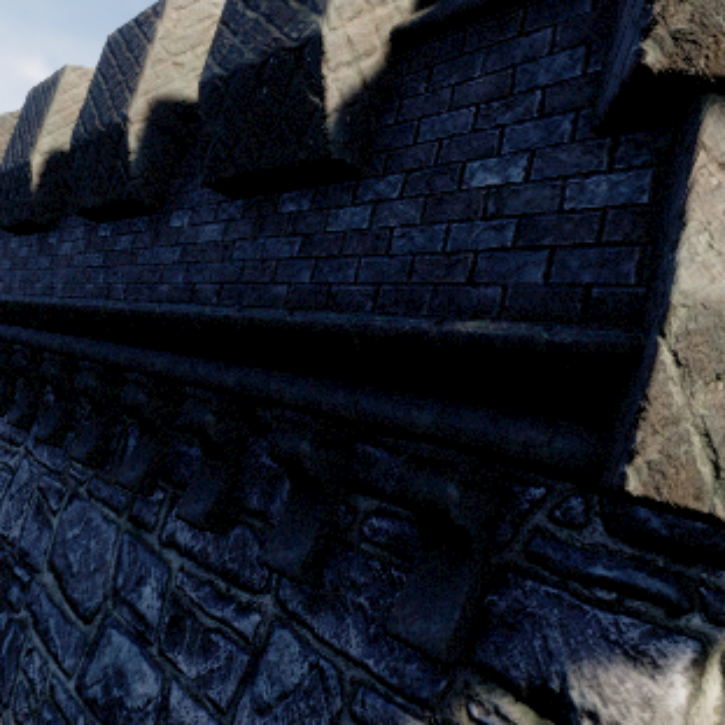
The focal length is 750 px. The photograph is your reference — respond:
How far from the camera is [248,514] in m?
4.75

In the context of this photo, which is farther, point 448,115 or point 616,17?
point 448,115

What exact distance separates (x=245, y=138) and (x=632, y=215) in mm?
2440

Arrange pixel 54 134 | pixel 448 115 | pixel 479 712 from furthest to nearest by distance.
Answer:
pixel 54 134 → pixel 448 115 → pixel 479 712

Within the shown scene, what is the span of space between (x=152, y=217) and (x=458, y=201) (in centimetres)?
332

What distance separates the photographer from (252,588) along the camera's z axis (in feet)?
14.9

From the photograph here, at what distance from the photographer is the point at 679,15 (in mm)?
2398

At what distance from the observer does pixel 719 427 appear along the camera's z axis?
8.13ft

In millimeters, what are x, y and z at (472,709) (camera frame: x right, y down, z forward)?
(415, 1382, 3355)

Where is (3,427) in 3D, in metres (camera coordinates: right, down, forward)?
(-4.25, 0.75, 8.51)

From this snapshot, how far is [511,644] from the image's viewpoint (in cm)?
330

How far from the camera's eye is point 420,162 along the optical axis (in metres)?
3.70

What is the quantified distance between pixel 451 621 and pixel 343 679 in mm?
854

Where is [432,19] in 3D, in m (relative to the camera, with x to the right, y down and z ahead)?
(0.36, -1.81, 3.79)

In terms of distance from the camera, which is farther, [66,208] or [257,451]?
[66,208]

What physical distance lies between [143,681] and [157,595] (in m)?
0.52

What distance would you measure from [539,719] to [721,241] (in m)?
1.90

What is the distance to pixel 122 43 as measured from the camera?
20.5 ft

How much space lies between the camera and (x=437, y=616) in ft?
11.1

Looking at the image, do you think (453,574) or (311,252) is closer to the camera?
(453,574)

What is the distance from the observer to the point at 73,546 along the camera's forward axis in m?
6.34

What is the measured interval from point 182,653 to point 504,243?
3324 millimetres

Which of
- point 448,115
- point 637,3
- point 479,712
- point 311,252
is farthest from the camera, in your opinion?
point 311,252
